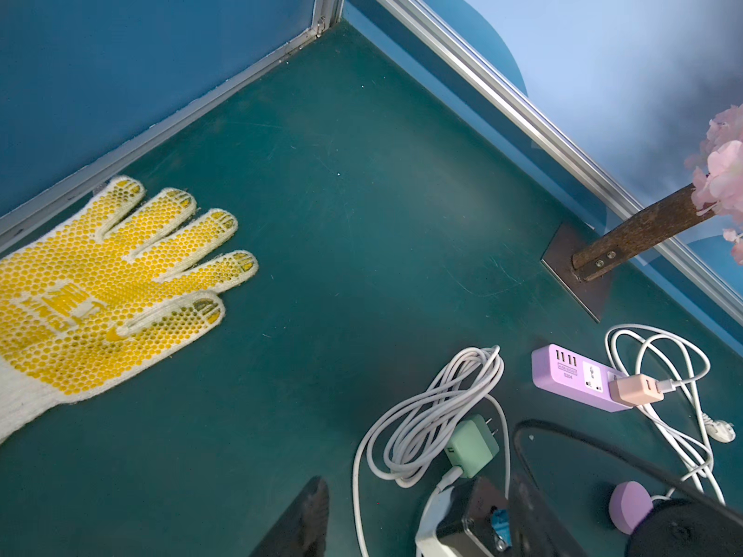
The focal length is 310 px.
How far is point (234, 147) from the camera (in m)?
0.33
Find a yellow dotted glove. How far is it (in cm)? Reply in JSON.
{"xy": [88, 298], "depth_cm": 22.9}
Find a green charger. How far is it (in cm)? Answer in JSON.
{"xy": [473, 446], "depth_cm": 29.4}
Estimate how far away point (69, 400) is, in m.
0.21
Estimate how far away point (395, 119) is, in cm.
46.8
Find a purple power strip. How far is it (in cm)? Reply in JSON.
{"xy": [576, 377], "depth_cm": 39.3}
